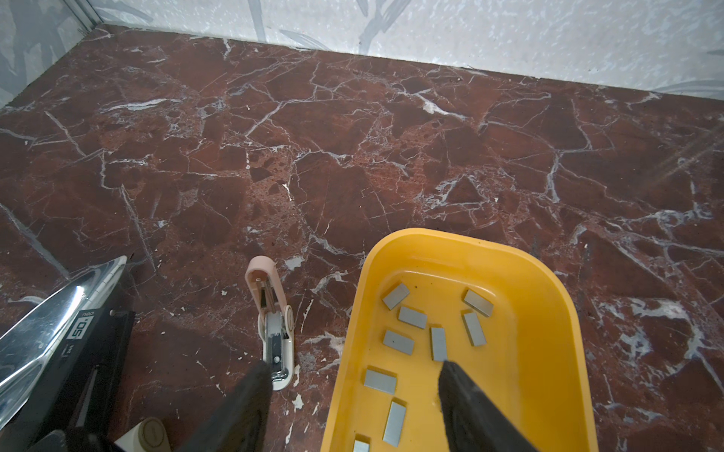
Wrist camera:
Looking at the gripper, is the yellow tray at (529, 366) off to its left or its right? right
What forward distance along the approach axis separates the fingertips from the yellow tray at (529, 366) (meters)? about 0.079 m
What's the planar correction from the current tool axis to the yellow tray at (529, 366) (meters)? right 0.151 m, then down 0.107 m
